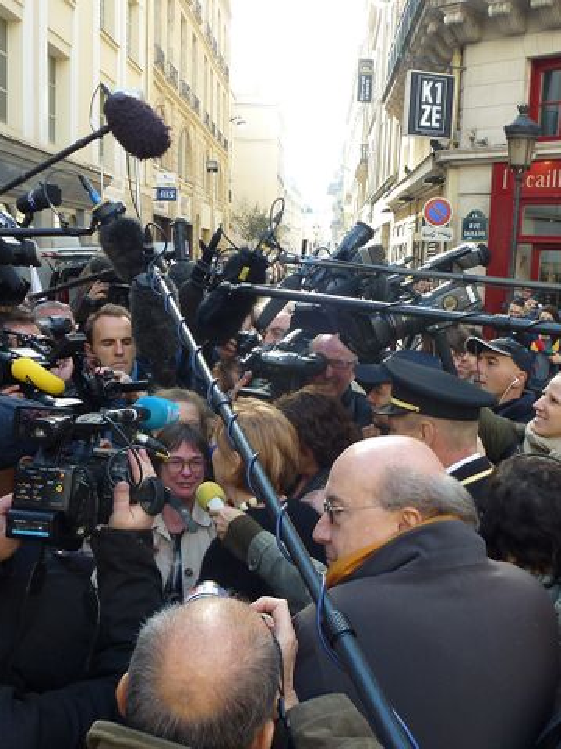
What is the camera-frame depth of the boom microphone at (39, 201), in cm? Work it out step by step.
Edges: (16, 206), (61, 189)
Actual span parallel to the image plane ~ 22.9 cm
Apparent span = sqrt((61 - 16)**2 + (206 - 189)**2) = 48 px
Focal length ~ 770 px
Distance from the camera = focal length * actual span / apparent span = 770 * 22.9 / 48 = 367.4 cm
